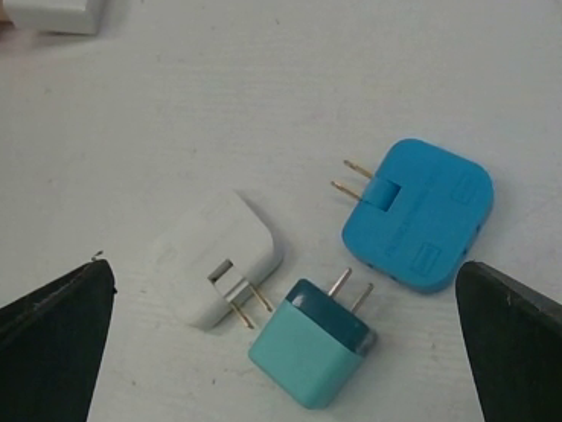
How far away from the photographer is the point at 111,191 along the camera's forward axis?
36.0 cm

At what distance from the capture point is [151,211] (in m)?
0.35

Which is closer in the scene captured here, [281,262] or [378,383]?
[378,383]

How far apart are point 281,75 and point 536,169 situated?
5.91 inches

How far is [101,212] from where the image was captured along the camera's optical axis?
0.36 metres

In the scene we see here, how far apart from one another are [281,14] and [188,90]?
73mm

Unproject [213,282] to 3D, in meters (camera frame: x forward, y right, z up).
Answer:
(0.305, -0.034, -0.036)

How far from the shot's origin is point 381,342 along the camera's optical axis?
27.8 centimetres

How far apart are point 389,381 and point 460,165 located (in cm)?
10.4

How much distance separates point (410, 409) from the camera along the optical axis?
10.40 inches

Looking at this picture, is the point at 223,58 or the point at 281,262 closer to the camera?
the point at 281,262

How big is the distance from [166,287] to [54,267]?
8.8 centimetres

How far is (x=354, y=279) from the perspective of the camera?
0.959ft

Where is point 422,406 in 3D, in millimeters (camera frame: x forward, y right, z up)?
(263, 62, -86)

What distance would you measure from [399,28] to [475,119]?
0.235 feet

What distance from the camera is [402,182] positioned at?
0.28 meters

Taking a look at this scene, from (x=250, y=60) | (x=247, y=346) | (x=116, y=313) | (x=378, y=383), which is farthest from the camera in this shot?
(x=250, y=60)

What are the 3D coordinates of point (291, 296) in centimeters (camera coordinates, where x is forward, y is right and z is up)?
(27.2, 0.5, -3.9)

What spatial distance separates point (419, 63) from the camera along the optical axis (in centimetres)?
31.9

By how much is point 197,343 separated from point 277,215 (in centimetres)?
7.8

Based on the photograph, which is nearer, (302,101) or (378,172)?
(378,172)

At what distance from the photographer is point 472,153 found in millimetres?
293

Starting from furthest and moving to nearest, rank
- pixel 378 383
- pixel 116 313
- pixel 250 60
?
pixel 250 60
pixel 116 313
pixel 378 383
